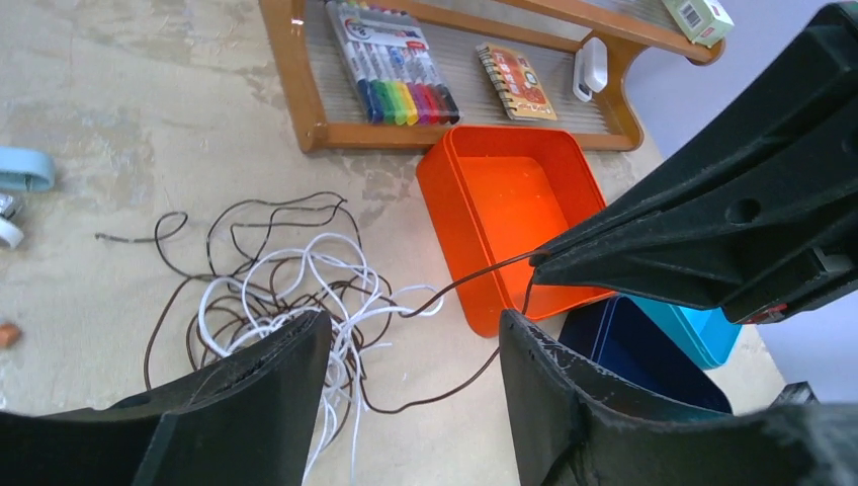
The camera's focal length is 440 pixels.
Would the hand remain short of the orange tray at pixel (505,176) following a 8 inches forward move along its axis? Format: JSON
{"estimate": true}
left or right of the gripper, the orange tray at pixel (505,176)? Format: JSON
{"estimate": "right"}
